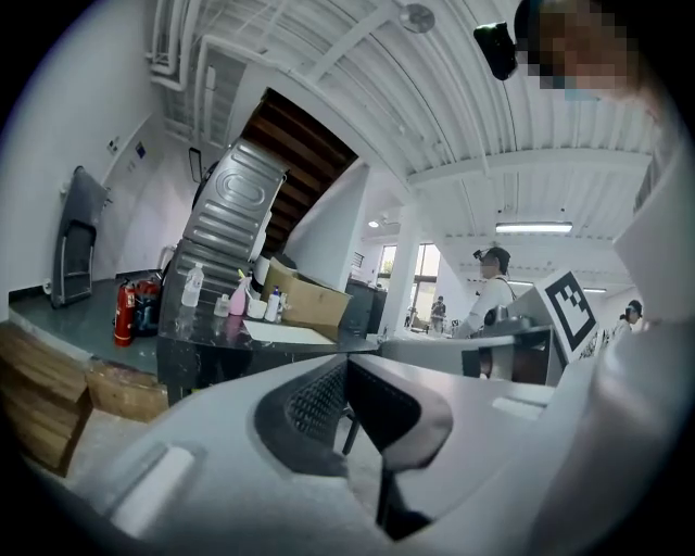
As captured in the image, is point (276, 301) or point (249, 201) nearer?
point (276, 301)

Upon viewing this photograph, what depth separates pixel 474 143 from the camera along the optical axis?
120.2 centimetres

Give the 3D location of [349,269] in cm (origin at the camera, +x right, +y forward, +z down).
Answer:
(1.7, 164.0, -6.1)

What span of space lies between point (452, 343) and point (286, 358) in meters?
0.549

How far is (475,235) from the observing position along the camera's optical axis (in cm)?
282.9

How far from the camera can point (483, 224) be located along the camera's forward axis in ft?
7.986

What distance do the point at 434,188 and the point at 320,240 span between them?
1.841 metres

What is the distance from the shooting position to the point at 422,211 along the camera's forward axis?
7.420 ft

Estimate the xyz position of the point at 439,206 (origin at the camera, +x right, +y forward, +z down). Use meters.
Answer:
(1.572, 2.469, -1.185)

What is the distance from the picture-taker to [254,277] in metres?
1.699

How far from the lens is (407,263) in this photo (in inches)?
80.34

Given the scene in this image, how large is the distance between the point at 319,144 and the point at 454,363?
2.237 meters

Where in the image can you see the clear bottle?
(193, 287)

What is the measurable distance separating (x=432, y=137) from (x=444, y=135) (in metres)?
0.135

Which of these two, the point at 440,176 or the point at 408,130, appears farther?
the point at 440,176

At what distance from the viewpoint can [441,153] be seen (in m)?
1.502

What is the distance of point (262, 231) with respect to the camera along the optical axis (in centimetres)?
115.6

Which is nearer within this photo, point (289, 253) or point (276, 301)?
point (276, 301)
